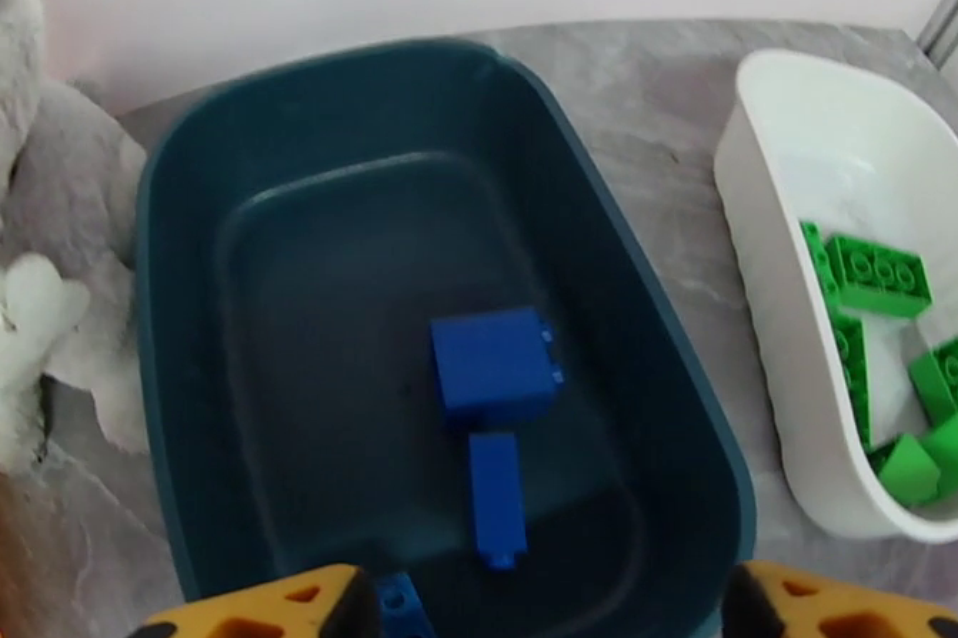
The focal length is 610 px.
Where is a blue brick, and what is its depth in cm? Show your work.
Pixel: (493, 456)
Endpoints: (473, 503), (522, 499)
Size in the image = sqrt((522 - 473)**2 + (503 - 499)**2) = 49 px
Real size ~ 1.5 cm
Depth = focal length * real size / size in the image = 610 * 1.5 / 49 = 18.7 cm
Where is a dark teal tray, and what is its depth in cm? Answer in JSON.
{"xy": [347, 199], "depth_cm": 25.8}
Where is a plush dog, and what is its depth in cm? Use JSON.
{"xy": [69, 160], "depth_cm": 13.7}
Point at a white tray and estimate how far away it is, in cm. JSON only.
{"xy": [830, 144], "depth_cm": 32.7}
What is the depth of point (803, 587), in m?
0.076
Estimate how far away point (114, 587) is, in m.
0.161
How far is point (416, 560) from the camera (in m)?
0.194
